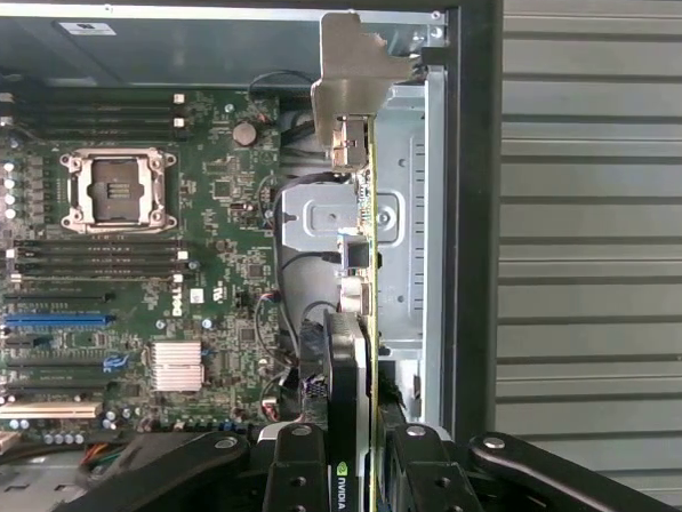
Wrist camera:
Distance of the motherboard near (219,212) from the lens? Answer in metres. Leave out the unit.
0.404
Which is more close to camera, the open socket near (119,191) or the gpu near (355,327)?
gpu
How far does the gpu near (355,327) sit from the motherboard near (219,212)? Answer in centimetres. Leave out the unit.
28.9
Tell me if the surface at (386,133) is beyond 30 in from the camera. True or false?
false
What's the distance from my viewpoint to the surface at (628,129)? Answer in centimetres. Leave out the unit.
43.6
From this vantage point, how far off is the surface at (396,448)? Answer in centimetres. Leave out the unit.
10.2
